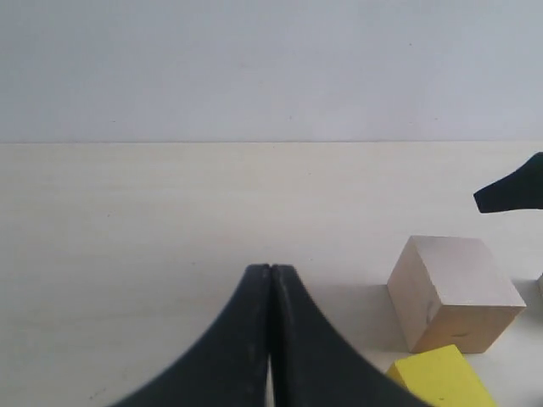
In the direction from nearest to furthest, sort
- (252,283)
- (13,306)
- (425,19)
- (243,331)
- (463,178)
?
1. (243,331)
2. (252,283)
3. (13,306)
4. (425,19)
5. (463,178)

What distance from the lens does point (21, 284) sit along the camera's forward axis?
1.317ft

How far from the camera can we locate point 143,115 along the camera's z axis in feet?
1.899

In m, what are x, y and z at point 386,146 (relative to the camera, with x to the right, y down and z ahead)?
(0.192, -0.064, 0.690)

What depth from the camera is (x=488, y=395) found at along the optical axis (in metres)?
0.317

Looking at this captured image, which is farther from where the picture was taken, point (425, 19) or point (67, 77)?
point (425, 19)

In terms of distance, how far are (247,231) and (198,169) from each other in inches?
5.19

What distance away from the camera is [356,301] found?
1.443ft

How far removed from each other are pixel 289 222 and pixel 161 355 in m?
0.217

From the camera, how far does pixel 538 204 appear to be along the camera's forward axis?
0.285m

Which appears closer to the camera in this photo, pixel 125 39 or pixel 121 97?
pixel 125 39

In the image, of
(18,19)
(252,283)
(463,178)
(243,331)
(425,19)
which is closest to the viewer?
(243,331)

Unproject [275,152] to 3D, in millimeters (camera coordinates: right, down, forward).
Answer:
(8, -50, 632)

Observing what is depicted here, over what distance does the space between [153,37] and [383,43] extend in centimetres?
30.9

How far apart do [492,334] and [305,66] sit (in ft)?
1.284

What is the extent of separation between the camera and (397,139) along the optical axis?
0.702 meters

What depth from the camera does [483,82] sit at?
66.3 cm

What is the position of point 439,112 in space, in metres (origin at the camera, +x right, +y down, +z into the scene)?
(0.276, -0.118, 0.684)

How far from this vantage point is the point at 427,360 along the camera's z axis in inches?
13.03

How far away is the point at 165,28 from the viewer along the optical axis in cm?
51.1

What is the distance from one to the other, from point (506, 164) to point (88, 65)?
25.52 inches

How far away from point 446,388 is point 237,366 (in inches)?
12.16

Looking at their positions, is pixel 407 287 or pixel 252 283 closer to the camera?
pixel 252 283
